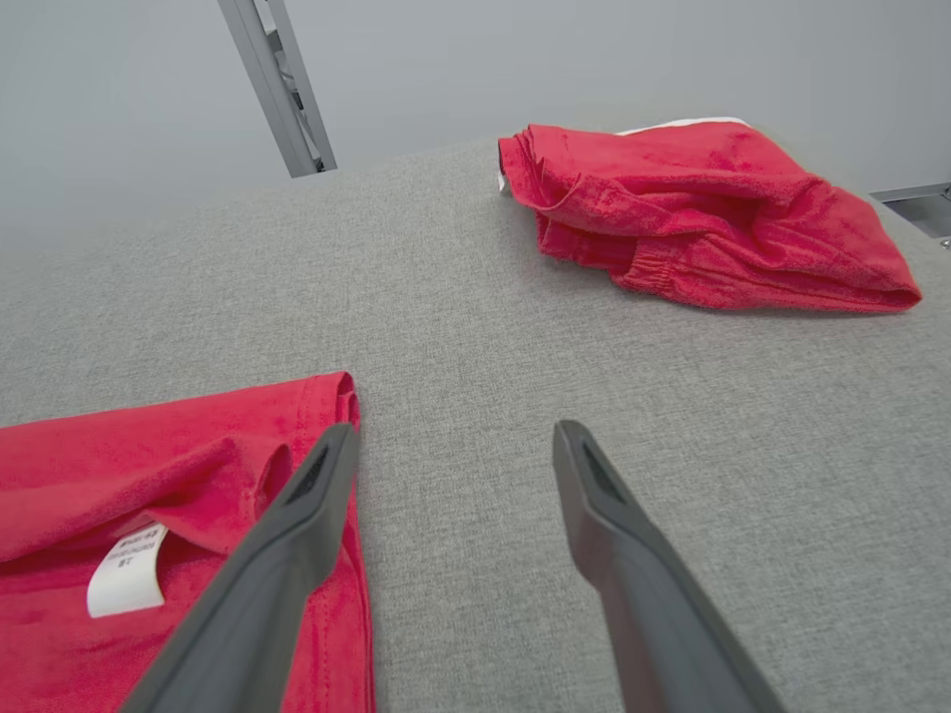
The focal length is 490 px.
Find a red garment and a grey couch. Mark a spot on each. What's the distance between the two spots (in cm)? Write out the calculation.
Red garment: pixel (685, 207), depth ≈ 20.6 cm
Grey couch: pixel (844, 450), depth ≈ 17.2 cm
Difference in the image plane ≈ 10.7 cm
Depth difference = 20.6 − 17.2 = 3.4 cm
Distance = √(difference in the image plane² + depth difference²) = √(10.7² + 3.4²) = 11.2 cm
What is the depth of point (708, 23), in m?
0.575
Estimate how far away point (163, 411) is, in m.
0.211
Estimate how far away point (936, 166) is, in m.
0.720
